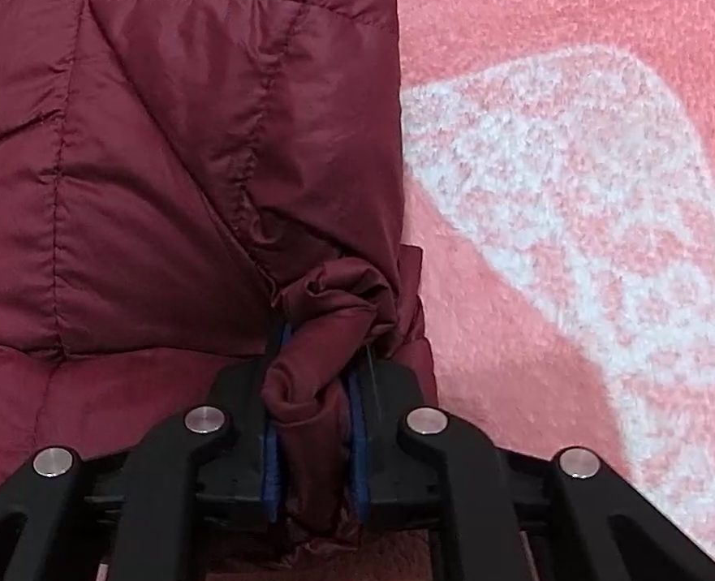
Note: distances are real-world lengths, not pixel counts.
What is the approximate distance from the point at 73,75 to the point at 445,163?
111 mm

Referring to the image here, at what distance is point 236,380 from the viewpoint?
9.0 centimetres

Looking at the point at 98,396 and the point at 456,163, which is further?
the point at 456,163

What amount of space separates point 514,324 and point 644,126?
0.084 m

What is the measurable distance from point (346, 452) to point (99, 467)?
4.3cm

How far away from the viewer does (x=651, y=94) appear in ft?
0.474

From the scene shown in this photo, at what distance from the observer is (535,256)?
13.0cm

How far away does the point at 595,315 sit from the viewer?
118mm

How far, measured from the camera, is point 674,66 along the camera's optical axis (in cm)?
14.7

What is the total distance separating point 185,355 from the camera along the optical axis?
11.6 cm

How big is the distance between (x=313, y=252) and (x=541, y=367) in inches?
2.44

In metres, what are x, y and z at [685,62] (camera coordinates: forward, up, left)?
(0.147, 0.080, -0.130)

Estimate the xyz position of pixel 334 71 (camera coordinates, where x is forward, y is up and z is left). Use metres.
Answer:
(0.097, 0.046, 0.004)

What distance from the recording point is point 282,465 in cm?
8.2

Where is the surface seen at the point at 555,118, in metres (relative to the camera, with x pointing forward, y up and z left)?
(0.149, 0.054, -0.067)

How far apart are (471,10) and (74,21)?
160 millimetres

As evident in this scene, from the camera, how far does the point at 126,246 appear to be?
4.03 inches

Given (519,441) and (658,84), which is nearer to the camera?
(519,441)

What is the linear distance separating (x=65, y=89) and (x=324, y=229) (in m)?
0.071

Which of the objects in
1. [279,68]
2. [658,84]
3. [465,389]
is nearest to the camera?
[279,68]

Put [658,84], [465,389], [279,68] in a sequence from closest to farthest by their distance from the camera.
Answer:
[279,68] → [465,389] → [658,84]

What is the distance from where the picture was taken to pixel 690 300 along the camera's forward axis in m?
0.112
